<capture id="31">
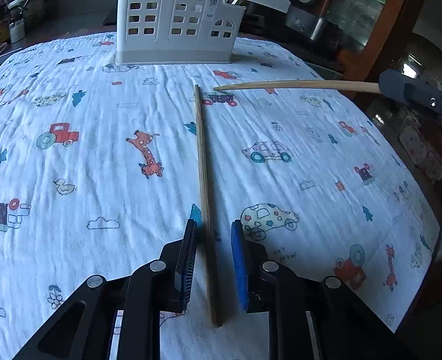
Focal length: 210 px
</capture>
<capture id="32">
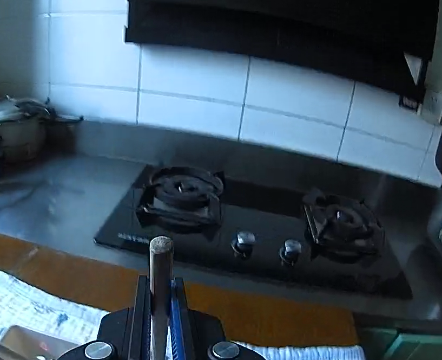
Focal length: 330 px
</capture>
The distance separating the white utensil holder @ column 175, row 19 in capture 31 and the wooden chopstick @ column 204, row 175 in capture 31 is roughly 0.23 m.
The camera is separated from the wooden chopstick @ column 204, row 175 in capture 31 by 0.15 m.
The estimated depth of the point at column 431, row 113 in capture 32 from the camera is 0.93 m.
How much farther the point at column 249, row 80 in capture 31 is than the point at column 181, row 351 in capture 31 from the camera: 0.20 m.
